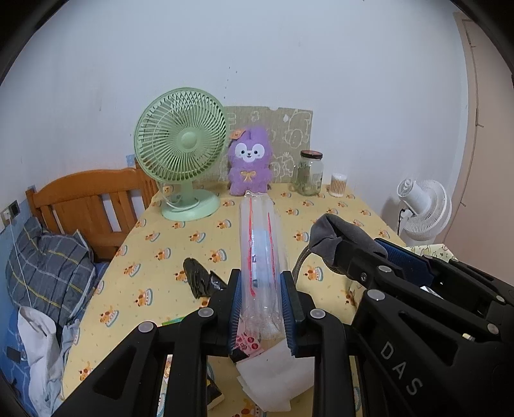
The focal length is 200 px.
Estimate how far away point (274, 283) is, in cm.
11.3
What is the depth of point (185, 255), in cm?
37.7
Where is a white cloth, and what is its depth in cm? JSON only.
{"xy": [273, 377], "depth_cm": 17.1}
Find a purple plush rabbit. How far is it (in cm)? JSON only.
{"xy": [250, 151], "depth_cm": 57.6}
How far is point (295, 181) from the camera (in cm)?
64.1
